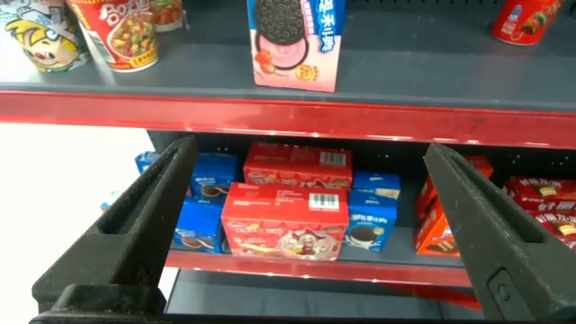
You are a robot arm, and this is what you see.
What's the red box at (284, 221)'s width? In mm, please. 151
How far apart are the grey shelf board at (423, 58) and the red chip can at (526, 16) in real space, point to point? In mm, please. 162
how big is the red box at (284, 221) lengthwise
In mm, please. 237
What depth does the camera see the red chip can at (526, 16) at? In mm, please. 416
